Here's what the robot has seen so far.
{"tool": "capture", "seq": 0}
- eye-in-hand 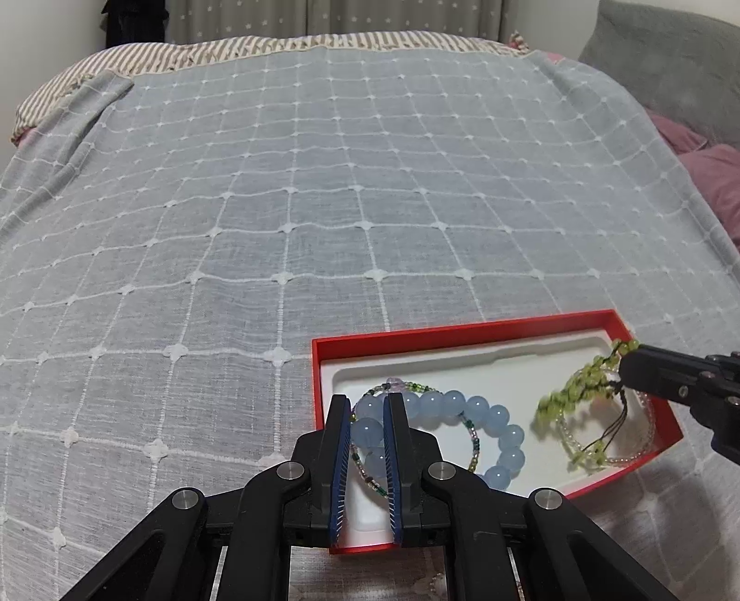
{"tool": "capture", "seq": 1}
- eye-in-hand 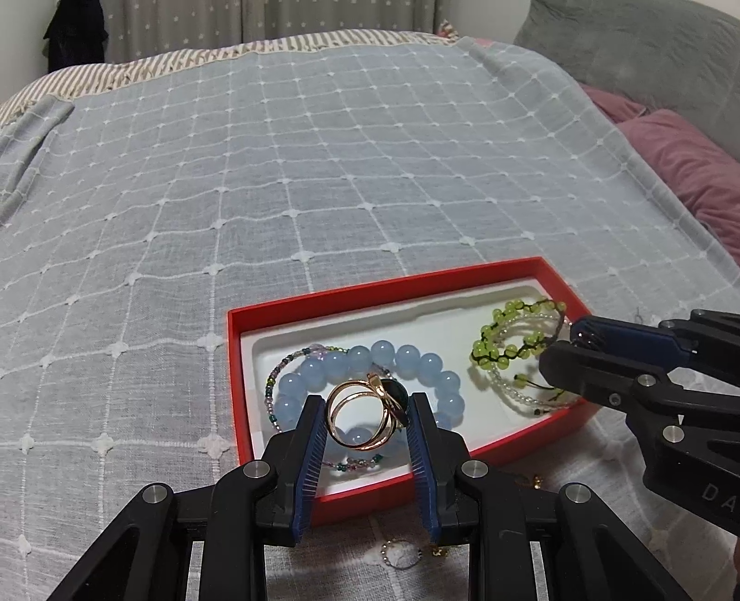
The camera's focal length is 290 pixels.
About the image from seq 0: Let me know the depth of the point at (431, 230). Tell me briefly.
267 millimeters.

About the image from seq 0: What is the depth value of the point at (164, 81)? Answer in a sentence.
It's roughly 426 millimeters from the lens.

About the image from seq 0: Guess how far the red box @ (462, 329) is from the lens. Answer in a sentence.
I'd estimate 151 millimeters.

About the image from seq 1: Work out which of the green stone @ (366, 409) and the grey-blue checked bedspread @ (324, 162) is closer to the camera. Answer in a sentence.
The green stone is nearer the lens.

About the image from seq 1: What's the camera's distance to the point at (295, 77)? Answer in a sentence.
It's 428 millimeters away.

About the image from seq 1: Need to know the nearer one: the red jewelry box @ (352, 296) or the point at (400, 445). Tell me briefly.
Should be the point at (400, 445).

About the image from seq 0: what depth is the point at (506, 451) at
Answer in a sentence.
That's 127 millimeters.

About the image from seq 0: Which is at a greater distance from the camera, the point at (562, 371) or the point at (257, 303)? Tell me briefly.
Farther: the point at (257, 303)

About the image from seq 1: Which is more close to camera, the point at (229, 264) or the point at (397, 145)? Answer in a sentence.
The point at (229, 264) is nearer the lens.

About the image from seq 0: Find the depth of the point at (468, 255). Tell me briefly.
Somewhere near 252 millimeters.

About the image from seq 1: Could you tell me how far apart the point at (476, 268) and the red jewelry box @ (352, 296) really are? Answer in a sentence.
It's about 67 millimeters.

